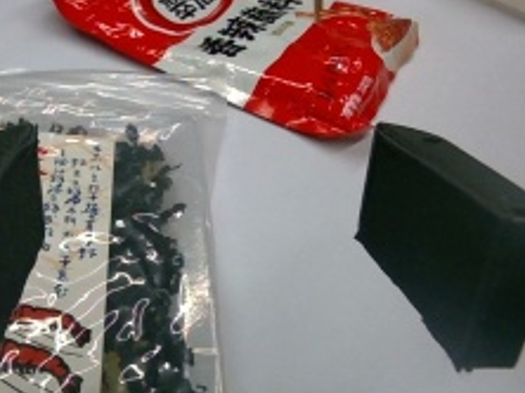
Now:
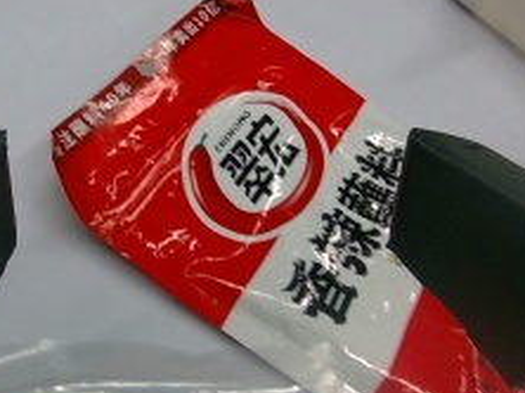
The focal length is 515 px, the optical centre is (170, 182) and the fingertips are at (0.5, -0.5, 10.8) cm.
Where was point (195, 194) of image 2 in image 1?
[140, 12]
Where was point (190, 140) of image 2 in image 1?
out of view
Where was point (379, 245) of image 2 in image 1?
[265, 30]
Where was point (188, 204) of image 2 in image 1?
[134, 16]
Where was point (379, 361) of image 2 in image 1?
[257, 69]
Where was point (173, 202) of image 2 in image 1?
[124, 14]
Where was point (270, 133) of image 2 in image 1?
out of view
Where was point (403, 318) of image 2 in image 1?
[278, 53]
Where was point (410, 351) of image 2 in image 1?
[280, 63]
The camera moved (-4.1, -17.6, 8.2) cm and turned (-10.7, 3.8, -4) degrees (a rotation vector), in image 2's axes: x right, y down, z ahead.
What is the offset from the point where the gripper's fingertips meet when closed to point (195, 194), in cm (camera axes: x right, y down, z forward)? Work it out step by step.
In image 1: (140, 12)
Lens distortion: small
Corrected for the turn = (140, 12) rotated by (10.7, -3.8, 4) degrees = (118, -108)
Parallax in y = -108 − 194 = -302 px
Pixels from centre = -108 − 182 = -290 px
Depth = (focal length × move down − pixels from centre × move ahead) ÷ parallax = (515 × (-17.6) − (-290) × 8.2) ÷ (-302) = (-9064 − (-2378)) ÷ (-302) = -6686 ÷ (-302) = 22.1 cm
Right of the camera = (x − centre x) × depth ÷ focal length = (195 − 170) × 22.1 ÷ 515 = 1.1 cm
Down from the camera = (y − centre y) × depth ÷ focal length = (194 − 182) × 22.1 ÷ 515 = 0.5 cm
From the fingertips = (right, down, depth) − fingertips = (1.1, 0.5, 22.1) − (0.5, -0.5, 10.8) = (0.6, 1.0, 11.3) cm
Would closing now pinch that exact spot? no
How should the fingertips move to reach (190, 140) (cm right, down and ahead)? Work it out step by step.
In image 1: out of view, so can't triangulate
Depth ≈ 23.2 cm
Right of the camera = (x − centre x) × depth ÷ focal length = (190 − 170) × 23.2 ÷ 515 = 0.9 cm
Down from the camera = (y − centre y) × depth ÷ focal length = (140 − 182) × 23.2 ÷ 515 = -1.9 cm
From the fingertips = (right, down, depth) − fingertips = (0.9, -1.9, 23.2) − (0.5, -0.5, 10.8) = (0.4, -1.4, 12.4) cm
Would closing now pinch that exact spot? no
